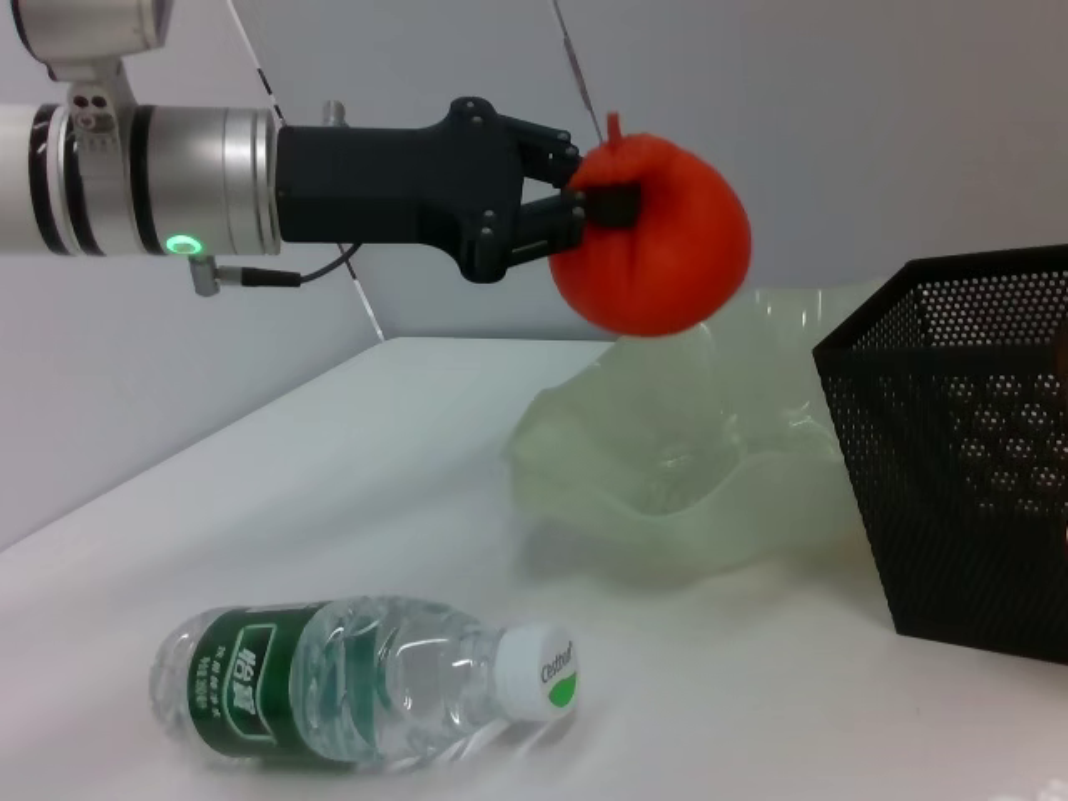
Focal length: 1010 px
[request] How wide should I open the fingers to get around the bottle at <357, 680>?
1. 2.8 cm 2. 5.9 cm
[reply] 2. 5.9 cm
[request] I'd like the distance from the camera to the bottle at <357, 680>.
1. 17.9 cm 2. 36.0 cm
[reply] 2. 36.0 cm
